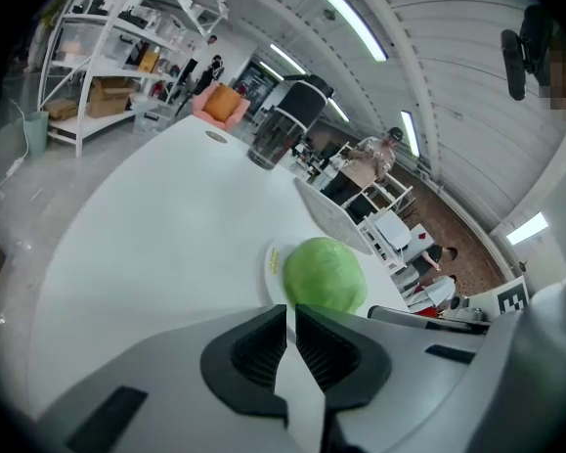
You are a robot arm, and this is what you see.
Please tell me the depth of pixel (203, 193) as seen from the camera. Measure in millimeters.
170 millimeters
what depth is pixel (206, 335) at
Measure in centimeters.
8.0 centimeters
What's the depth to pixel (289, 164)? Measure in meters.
3.617 meters
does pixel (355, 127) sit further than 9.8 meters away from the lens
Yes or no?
no
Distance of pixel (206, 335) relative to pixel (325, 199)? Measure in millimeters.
598 millimeters
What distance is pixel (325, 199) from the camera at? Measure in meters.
0.601 meters
